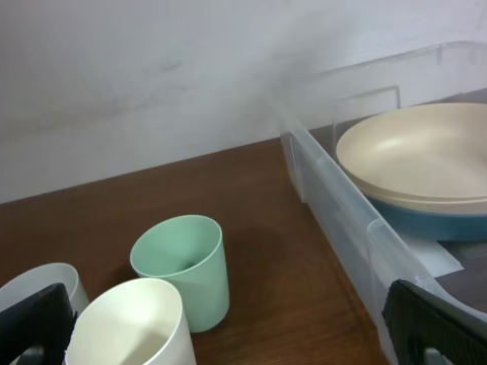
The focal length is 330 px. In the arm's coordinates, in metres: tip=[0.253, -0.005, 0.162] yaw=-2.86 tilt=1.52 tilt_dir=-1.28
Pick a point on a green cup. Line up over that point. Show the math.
Green cup: at (178, 249)
Spot straight below the gripper: below the image
Offset right in the image ≈ -0.079 m
Offset up in the image ≈ 0.182 m
Image right, in the arm's axes = (cos(yaw), sin(yaw)) = (cos(-2.86), sin(-2.86)) = (-0.961, -0.278)
Image up, in the arm's axes = (-sin(yaw), cos(yaw)) = (0.278, -0.961)
Move = offset right · image right + offset up · image up = -0.079 · (-0.961, -0.278) + 0.182 · (0.278, -0.961) = (0.127, -0.153) m
New position = tip + move = (0.253, -0.005) + (0.127, -0.153) = (0.380, -0.158) m
Distance to move = √(0.127² + (-0.153)²) = 0.199 m
Lined up already (within 0.02 m)? 0.199 ≥ 0.02, so no
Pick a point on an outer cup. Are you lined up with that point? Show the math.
Outer cup: at (131, 331)
Spot straight below the gripper: below the image
Offset right in the image ≈ -0.106 m
Offset up in the image ≈ 0.100 m
Image right, in the arm's axes = (cos(yaw), sin(yaw)) = (cos(-2.86), sin(-2.86)) = (-0.961, -0.278)
Image up, in the arm's axes = (-sin(yaw), cos(yaw)) = (0.278, -0.961)
Move = offset right · image right + offset up · image up = -0.106 · (-0.961, -0.278) + 0.100 · (0.278, -0.961) = (0.130, -0.067) m
New position = tip + move = (0.253, -0.005) + (0.130, -0.067) = (0.383, -0.072) m
Distance to move = √(0.130² + (-0.067)²) = 0.146 m
Lined up (within 0.02 m)? 0.146 ≥ 0.02, so no
